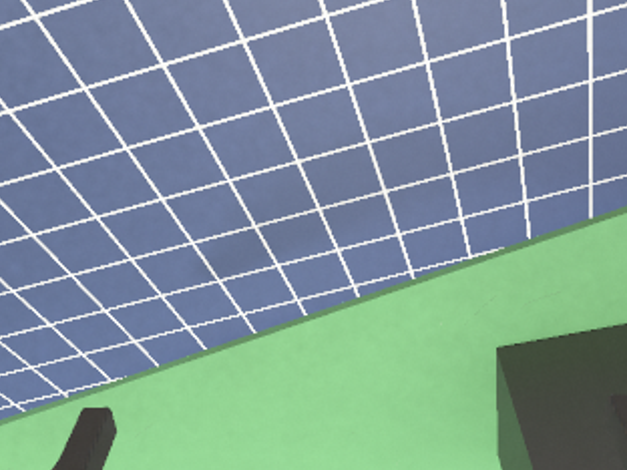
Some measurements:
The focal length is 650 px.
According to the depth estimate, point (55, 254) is 0.151 meters from the camera.
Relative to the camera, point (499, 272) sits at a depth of 0.164 meters.
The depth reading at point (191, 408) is 0.204 meters.
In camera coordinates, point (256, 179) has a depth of 0.138 meters.
